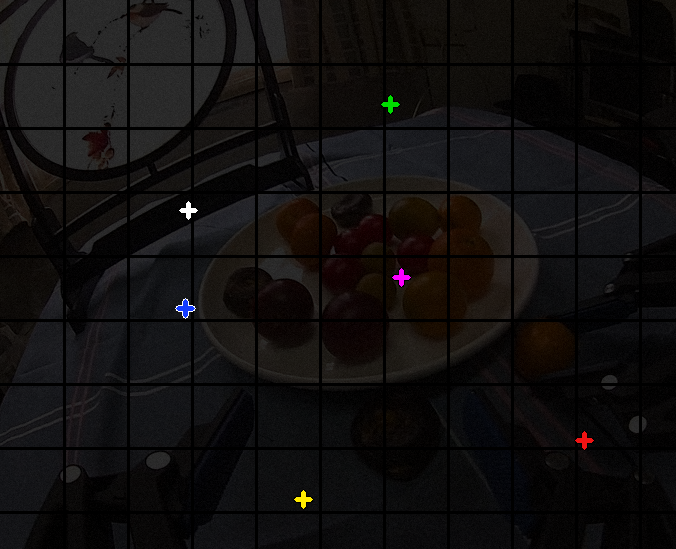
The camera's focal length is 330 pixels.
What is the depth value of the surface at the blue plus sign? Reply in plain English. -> Looks like 30 centimeters.
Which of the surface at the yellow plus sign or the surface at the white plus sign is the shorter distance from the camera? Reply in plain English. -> The surface at the yellow plus sign is closer to the camera.
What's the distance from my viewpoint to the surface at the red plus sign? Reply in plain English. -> About 12 centimeters.
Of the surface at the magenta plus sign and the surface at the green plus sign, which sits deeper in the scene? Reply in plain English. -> The surface at the green plus sign sits farther back.
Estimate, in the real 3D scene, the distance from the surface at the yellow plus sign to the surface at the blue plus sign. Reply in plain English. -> Approximately 22 centimeters.
